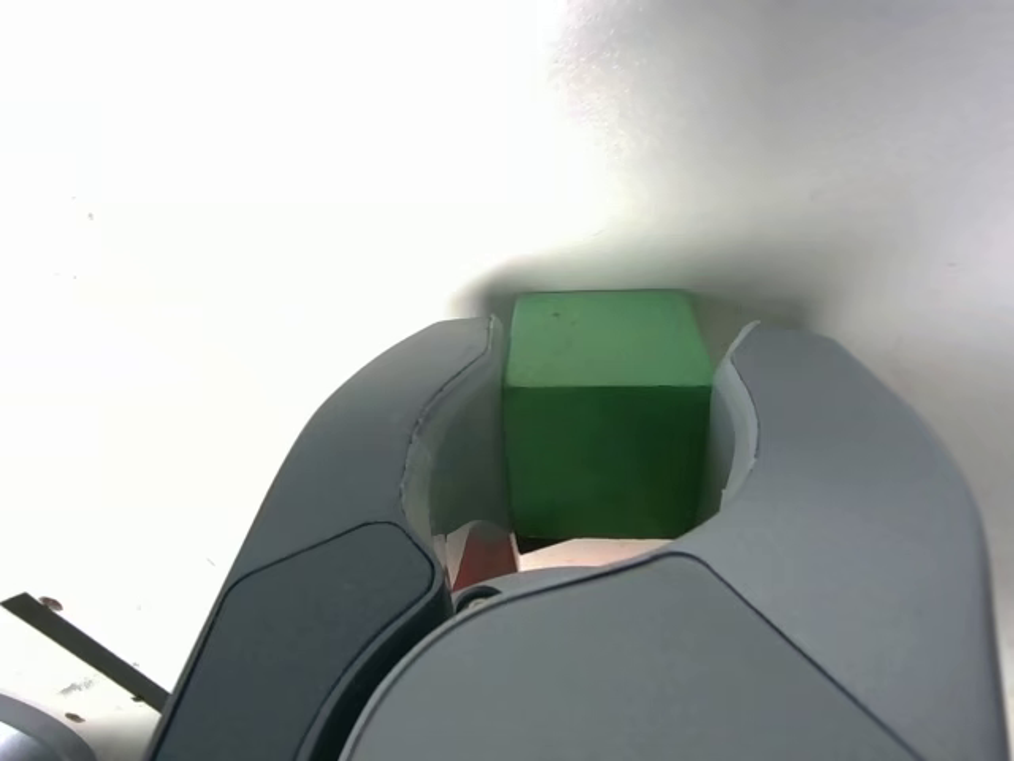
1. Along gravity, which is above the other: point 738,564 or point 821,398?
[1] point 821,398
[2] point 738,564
[2] point 738,564
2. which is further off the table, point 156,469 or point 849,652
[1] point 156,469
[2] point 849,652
[2] point 849,652
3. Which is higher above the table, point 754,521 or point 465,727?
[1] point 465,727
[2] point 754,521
[1] point 465,727
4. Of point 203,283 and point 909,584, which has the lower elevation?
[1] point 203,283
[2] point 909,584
[1] point 203,283
